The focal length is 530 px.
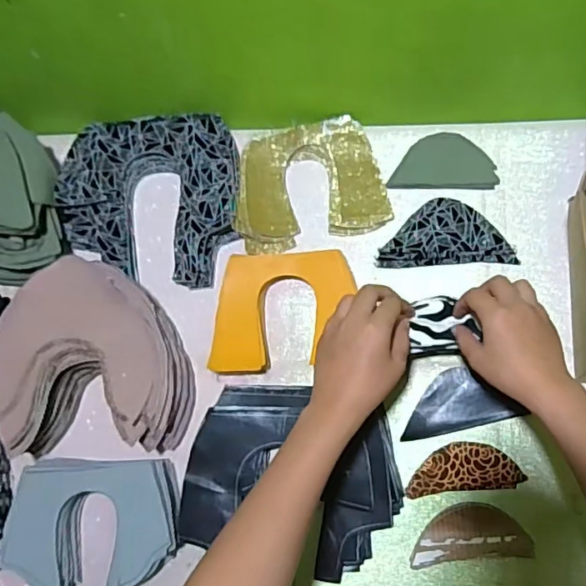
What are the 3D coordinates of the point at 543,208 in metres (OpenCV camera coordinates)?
(0.278, -0.093, 0.556)

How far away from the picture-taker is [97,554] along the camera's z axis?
0.560 meters

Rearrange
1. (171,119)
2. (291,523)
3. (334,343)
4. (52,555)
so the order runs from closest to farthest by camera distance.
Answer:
1. (291,523)
2. (334,343)
3. (52,555)
4. (171,119)

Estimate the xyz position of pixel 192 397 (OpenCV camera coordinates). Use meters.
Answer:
(-0.097, 0.114, 0.585)

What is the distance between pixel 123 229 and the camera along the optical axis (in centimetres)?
65.8

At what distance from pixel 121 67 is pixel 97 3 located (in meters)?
0.070

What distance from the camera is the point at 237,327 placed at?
0.575m

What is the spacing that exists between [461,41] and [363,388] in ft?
1.166

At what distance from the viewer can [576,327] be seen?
0.499 metres

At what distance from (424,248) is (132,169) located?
33.2 centimetres

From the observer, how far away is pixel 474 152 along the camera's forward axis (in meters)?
0.585

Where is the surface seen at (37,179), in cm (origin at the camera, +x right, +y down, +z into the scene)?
(-24.3, -10.4, 64.7)

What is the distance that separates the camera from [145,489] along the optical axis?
1.726ft

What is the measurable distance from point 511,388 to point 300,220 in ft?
1.050

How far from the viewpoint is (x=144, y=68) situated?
61.5cm

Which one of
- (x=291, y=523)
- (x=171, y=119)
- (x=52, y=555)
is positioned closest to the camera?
(x=291, y=523)

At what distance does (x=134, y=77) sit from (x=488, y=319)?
0.443m

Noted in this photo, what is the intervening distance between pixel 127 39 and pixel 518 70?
369 millimetres

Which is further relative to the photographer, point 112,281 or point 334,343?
point 112,281

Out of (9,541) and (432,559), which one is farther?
(9,541)

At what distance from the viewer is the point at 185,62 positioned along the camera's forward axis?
0.602m

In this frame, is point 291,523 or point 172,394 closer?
point 291,523

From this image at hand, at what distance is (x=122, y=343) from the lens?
0.563m
